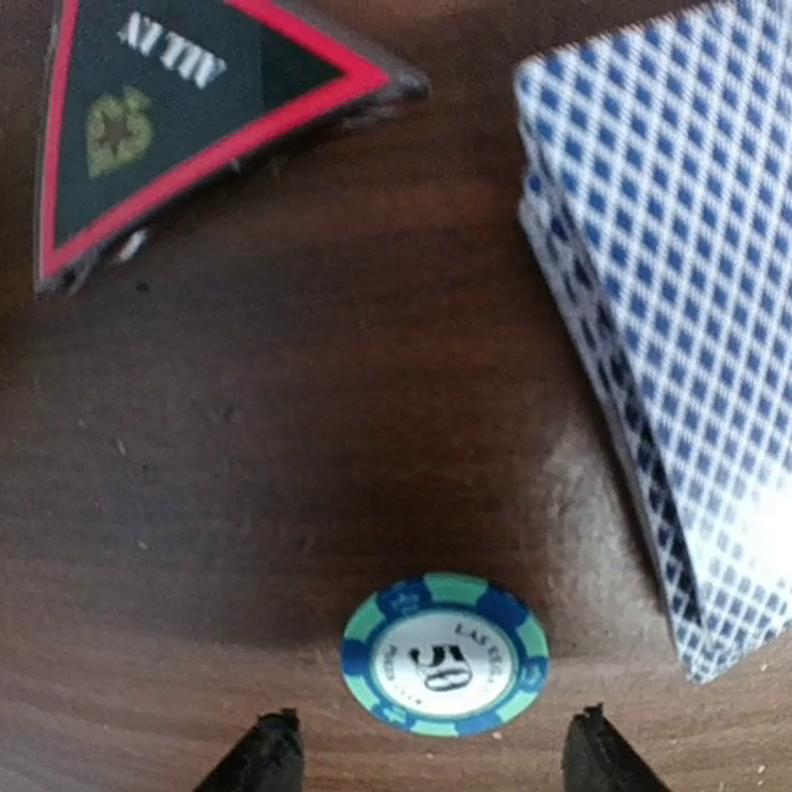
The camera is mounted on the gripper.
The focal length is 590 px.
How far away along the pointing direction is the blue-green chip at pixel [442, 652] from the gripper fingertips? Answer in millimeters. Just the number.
17
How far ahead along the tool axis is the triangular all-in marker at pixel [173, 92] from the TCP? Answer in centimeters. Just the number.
1.9
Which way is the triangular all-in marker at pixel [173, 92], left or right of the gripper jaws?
left
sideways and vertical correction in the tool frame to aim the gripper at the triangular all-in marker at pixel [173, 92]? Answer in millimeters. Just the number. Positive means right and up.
-37, 102
